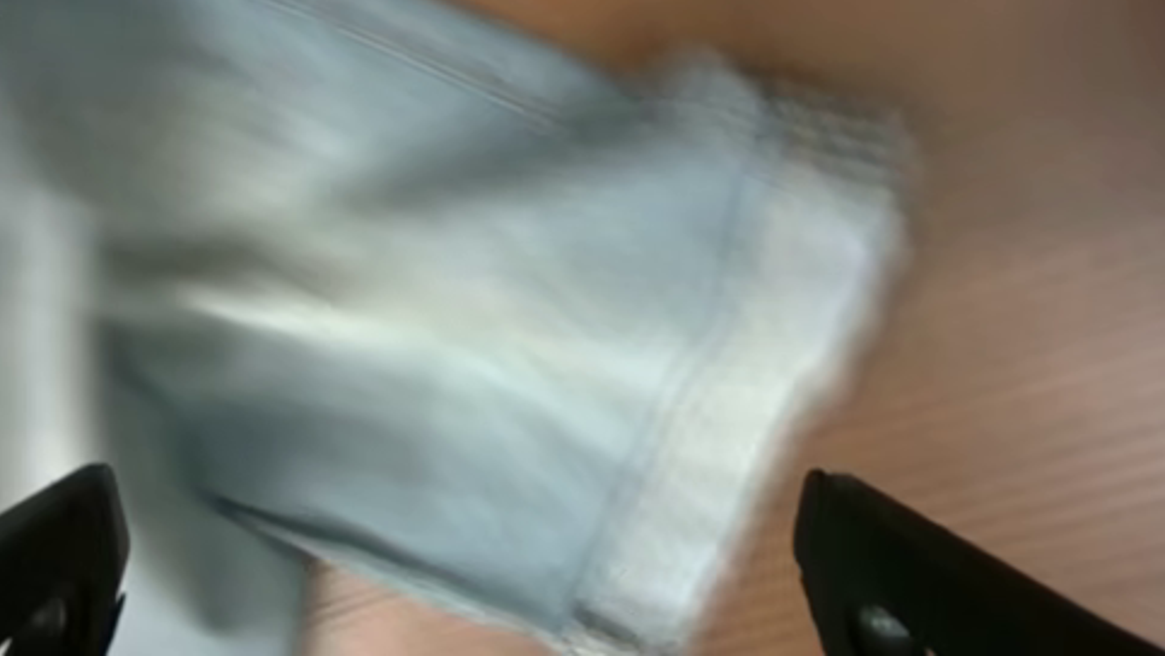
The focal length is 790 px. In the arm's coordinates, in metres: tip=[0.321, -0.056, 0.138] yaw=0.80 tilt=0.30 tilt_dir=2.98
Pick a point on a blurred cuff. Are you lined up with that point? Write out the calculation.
Blurred cuff: pixel (751, 343)
Going straight down, the gripper lands at: (565, 249)
Gap right in the image ≈ 0.056 m
Gap up in the image ≈ -0.026 m
Image right, in the arm's axes = (cos(yaw), sin(yaw)) = (cos(0.80), sin(0.80)) = (0.697, 0.717)
Image up, in the arm's axes = (-sin(yaw), cos(yaw)) = (-0.717, 0.697)
Move = gap right · image right + gap up · image up = 0.056 · (0.697, 0.717) + (-0.026) · (-0.717, 0.697) = (0.058, 0.022) m
Goal = tip + move = (0.321, -0.056) + (0.058, 0.022) = (0.379, -0.034) m
Length of the move = √(0.058² + 0.022²) = 0.062 m
Lined up (within 0.02 m)? 0.062 ≥ 0.02, so no
